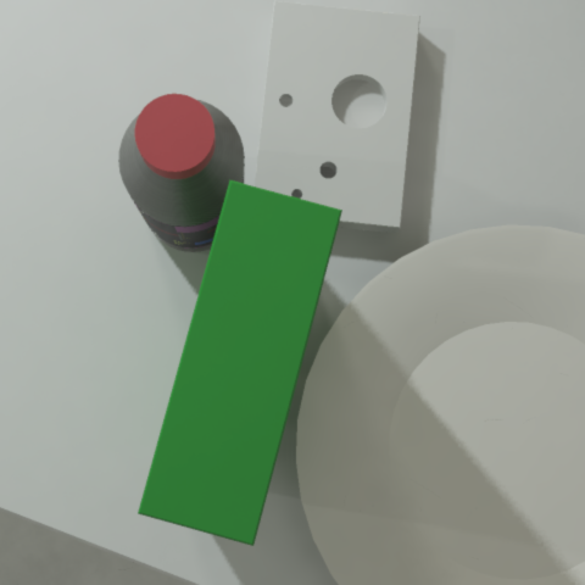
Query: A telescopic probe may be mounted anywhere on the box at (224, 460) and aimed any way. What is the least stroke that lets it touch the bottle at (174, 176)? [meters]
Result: 0.004 m
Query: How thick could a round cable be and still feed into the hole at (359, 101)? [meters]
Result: 0.028 m
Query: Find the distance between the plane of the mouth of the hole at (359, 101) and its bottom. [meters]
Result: 0.008 m
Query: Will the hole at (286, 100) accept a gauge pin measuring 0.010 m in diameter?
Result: no
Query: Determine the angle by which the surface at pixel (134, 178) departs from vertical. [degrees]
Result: 27°
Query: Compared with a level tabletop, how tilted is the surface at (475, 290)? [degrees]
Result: 16°
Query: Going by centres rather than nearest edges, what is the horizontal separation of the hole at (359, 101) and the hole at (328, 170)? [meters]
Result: 0.039 m
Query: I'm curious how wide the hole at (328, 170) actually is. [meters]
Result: 0.009 m
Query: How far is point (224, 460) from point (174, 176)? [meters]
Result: 0.110 m
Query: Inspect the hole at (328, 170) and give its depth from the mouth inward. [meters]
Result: 0.012 m
